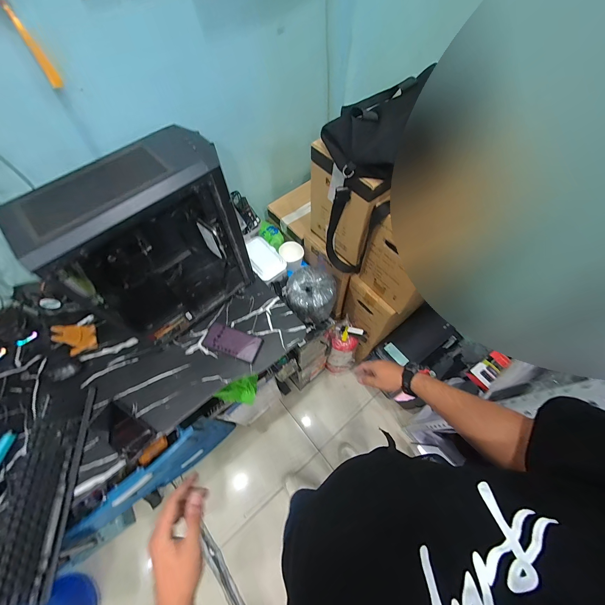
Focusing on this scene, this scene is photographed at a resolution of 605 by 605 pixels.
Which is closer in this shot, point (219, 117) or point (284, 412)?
point (219, 117)

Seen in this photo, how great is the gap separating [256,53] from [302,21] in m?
0.161

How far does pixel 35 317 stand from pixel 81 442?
404 mm

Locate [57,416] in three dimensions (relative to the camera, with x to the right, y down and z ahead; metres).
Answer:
(-0.639, 0.298, 0.716)

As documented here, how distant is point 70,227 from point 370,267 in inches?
29.95

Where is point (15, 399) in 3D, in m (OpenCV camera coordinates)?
(-0.785, 0.264, 0.751)

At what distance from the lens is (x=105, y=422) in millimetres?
1091

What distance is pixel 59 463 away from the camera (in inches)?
26.21

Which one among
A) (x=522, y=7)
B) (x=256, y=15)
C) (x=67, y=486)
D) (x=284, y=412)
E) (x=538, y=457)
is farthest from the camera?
(x=284, y=412)

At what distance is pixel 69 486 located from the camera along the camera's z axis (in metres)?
0.650

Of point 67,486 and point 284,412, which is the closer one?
point 67,486

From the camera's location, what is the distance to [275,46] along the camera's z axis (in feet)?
2.601

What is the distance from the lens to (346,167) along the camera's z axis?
657mm

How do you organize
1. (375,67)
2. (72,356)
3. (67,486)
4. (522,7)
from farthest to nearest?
(375,67)
(72,356)
(67,486)
(522,7)

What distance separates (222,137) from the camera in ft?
2.945

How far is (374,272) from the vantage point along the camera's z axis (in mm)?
907

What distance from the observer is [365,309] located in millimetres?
1087

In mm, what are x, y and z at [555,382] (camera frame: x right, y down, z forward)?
(596, 187, 647)

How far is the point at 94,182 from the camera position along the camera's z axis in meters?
0.512

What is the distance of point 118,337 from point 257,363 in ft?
1.442

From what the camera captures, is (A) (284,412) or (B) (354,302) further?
(A) (284,412)

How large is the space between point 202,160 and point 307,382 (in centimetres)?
120.4

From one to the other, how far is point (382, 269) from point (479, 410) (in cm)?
49.8
